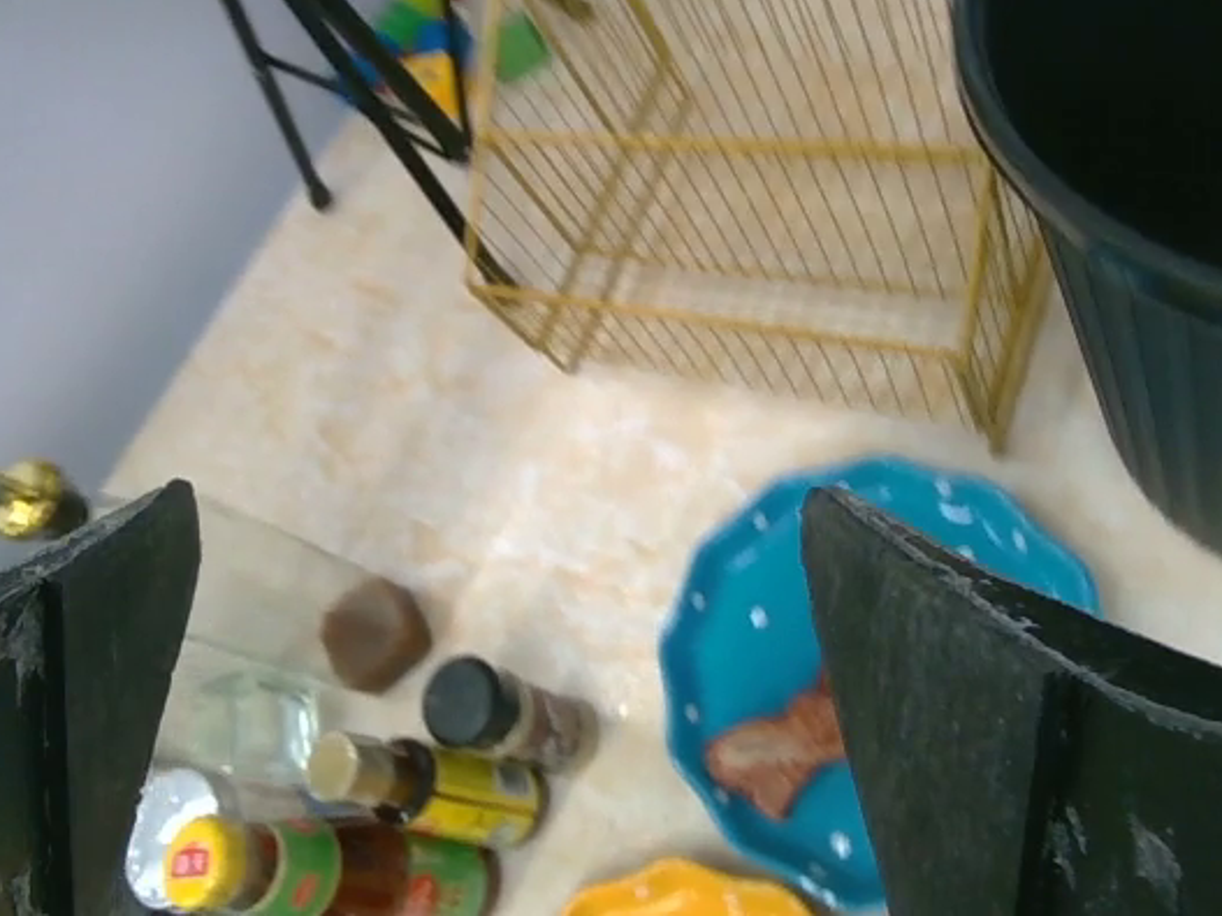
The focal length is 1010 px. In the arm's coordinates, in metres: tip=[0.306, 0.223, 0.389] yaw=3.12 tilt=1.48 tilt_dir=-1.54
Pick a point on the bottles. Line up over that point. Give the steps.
Bottles: pixel (402, 764)
Going straight down, the gripper lands at: (929, 852)
Gap right in the image ≈ -0.190 m
Gap up in the image ≈ 0.033 m
Image right, in the arm's axes = (cos(yaw), sin(yaw)) = (cos(3.12), sin(3.12)) = (-1.000, 0.022)
Image up, in the arm's axes = (-sin(yaw), cos(yaw)) = (-0.022, -1.000)
Move = gap right × image right + gap up × image up = -0.190 × (-1.000, 0.022) + 0.033 × (-0.022, -1.000) = (0.189, -0.037) m
Target = tip + move = (0.306, 0.223) + (0.189, -0.037) = (0.495, 0.186) m
Length of the move = √(0.189² + (-0.037)²) = 0.193 m
Already lined up (within 0.02 m)? 0.193 ≥ 0.02, so no
